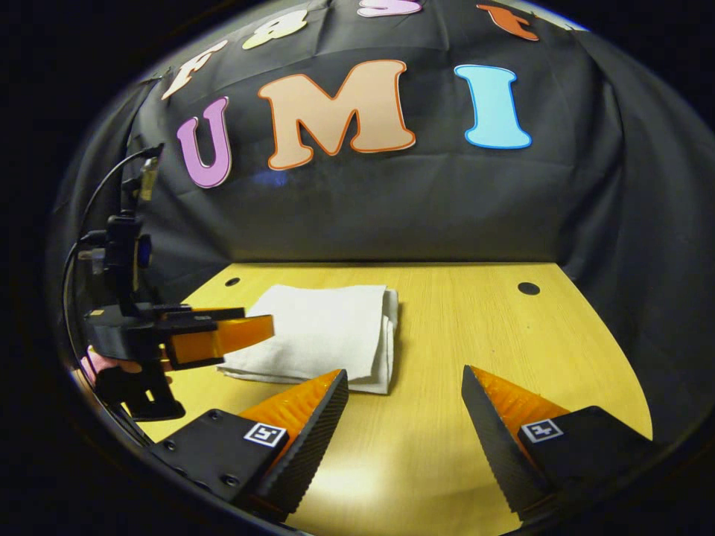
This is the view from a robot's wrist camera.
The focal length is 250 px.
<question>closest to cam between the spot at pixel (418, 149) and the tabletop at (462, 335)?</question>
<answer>tabletop at (462, 335)</answer>
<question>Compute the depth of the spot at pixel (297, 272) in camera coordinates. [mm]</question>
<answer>716</answer>
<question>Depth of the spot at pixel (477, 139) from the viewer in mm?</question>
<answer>420</answer>
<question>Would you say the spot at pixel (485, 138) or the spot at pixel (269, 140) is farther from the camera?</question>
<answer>spot at pixel (269, 140)</answer>
